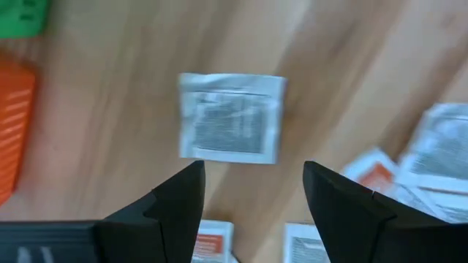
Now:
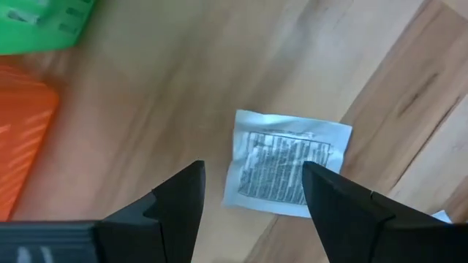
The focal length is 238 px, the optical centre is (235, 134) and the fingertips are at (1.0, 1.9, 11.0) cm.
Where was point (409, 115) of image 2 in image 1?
[339, 57]
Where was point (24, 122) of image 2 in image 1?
[6, 98]
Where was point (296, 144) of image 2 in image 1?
[237, 98]
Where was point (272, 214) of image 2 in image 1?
[226, 162]
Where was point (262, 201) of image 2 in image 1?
[215, 151]
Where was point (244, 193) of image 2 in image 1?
[198, 146]
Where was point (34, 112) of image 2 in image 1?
[13, 90]
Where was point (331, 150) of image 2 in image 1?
[270, 101]
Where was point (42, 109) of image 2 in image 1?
[21, 87]
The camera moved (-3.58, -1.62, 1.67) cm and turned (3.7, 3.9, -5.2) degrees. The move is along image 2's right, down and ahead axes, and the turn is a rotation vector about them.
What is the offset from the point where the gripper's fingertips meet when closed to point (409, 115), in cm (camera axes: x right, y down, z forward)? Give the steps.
In image 1: (339, 57)
Lens distortion: small
Without the rotation = (339, 57) rotated by (-3.7, -3.9, 5.2) degrees = (324, 84)
Shift in x = 324 - 409 = -85 px
Pixels from centre = 324 - 235 = 89 px
Depth = (focal length * move right - pixels from centre * move ahead) / shift = (238 * (-3.58) - 89 * 1.67) / (-85) = (-852.04 - 148.63) / (-85) = -1000.67 / (-85) = 11.8 cm
Right of the camera = (x - centre x) * depth / focal length = (409 - 235) * 11.8 / 238 = 8.6 cm
Down from the camera = (y - centre y) * depth / focal length = (115 - 134) * 11.8 / 238 = -0.9 cm
From the fingertips = (right, down, depth) - fingertips = (8.6, -0.9, 11.8) - (1.0, 1.9, 11.0) = (7.6, -2.8, 0.8) cm
Is that point where the fingertips would close? no
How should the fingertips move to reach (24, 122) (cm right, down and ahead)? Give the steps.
In image 1: (6, 98)
Lens distortion: small
Without the rotation = (6, 98) rotated by (-3.7, -3.9, 5.2) degrees = (-21, 89)
Shift in x = -21 - 24 = -45 px
Pixels from centre = -21 - 235 = -256 px
Depth = (focal length * move right - pixels from centre * move ahead) / shift = (238 * (-3.58) - (-256) * 1.67) / (-45) = (-852.04 - (-427.52)) / (-45) = -424.52 / (-45) = 9.4 cm
Right of the camera ~ -8.5 cm
Down from the camera ~ -0.5 cm
From the fingertips = (right, down, depth) - fingertips = (-8.5, -0.5, 9.4) - (1.0, 1.9, 11.0) = (-9.5, -2.4, -1.6) cm
Is that point where the fingertips would close? no
